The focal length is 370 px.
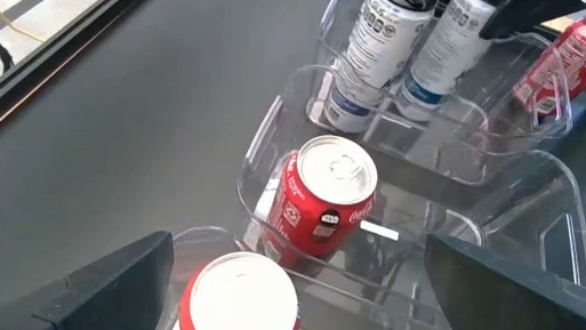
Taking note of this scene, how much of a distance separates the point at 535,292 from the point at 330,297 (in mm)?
268

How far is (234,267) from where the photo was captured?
194 mm

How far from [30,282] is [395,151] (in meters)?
0.385

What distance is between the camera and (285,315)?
18.4 centimetres

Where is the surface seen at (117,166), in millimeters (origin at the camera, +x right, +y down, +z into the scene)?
(-175, 1, 357)

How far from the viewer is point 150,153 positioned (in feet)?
1.225

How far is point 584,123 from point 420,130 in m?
0.266

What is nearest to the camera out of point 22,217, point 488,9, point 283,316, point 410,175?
point 283,316

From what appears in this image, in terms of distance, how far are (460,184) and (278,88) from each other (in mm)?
242

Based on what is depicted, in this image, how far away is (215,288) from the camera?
0.186 m

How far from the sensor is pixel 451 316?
96 millimetres

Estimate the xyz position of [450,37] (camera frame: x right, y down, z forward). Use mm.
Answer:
(162, -132, 399)

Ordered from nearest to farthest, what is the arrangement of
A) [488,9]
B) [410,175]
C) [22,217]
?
[22,217]
[488,9]
[410,175]

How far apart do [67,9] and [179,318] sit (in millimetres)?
1951

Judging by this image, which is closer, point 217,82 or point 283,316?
point 283,316

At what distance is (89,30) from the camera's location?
17.77 inches

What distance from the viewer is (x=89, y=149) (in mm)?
362

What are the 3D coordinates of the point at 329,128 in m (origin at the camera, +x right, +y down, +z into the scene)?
(0.041, -0.041, 0.431)

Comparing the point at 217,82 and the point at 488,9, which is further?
the point at 217,82

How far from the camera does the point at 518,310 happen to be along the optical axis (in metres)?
0.075

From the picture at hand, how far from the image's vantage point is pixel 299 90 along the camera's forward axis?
1.171 feet

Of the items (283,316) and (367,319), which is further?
(367,319)
